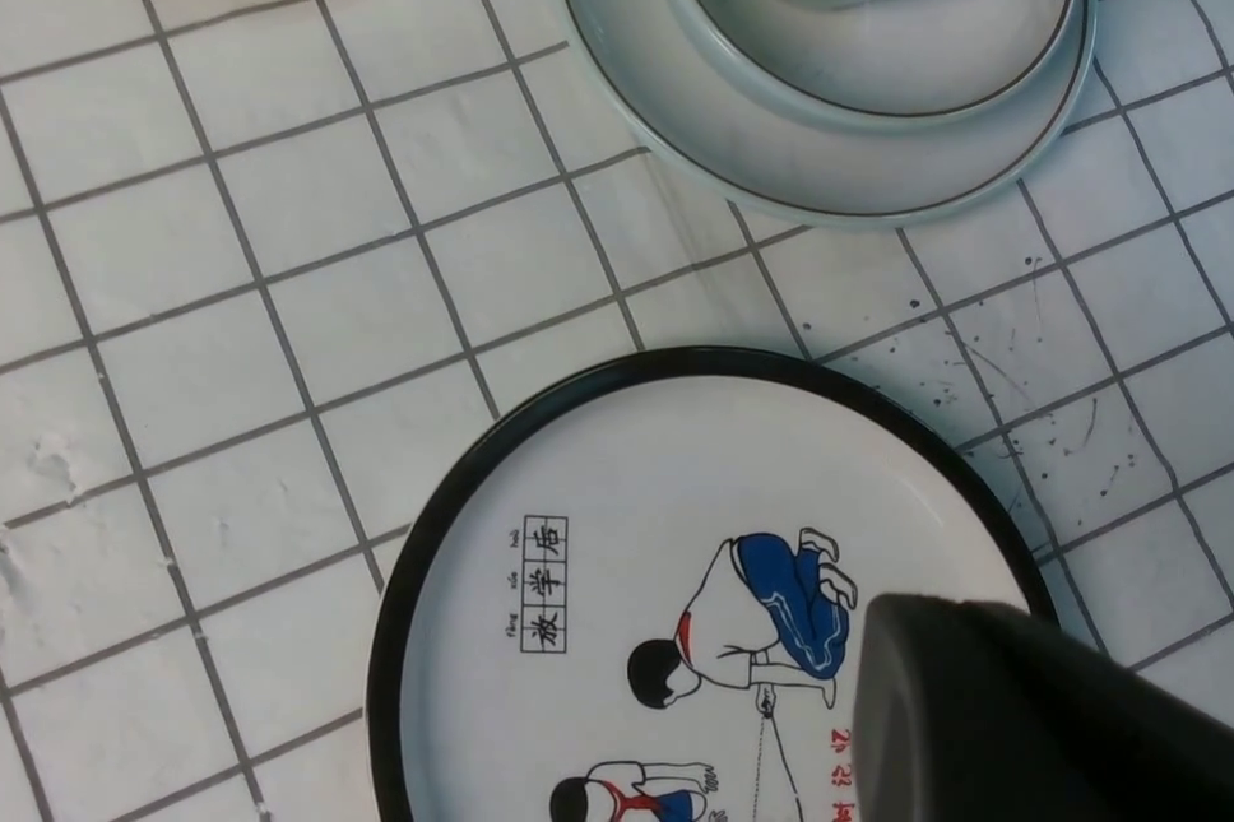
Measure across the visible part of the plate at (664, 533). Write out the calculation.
Physical span: about 17.9 cm
Edges: (388, 584), (1042, 584)
Apparent span = 1042 - 388 = 654 px
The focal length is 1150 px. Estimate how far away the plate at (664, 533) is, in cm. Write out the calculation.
Distance from the camera = focal length * physical span / apparent span = 1150 * 17.9 / 654 = 31.5 cm
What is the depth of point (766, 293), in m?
0.35
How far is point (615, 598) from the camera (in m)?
0.31
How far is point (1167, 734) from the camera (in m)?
0.09
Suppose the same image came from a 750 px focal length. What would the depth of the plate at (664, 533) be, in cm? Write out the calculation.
Distance from the camera = focal length * physical span / apparent span = 750 * 17.9 / 654 = 20.5 cm
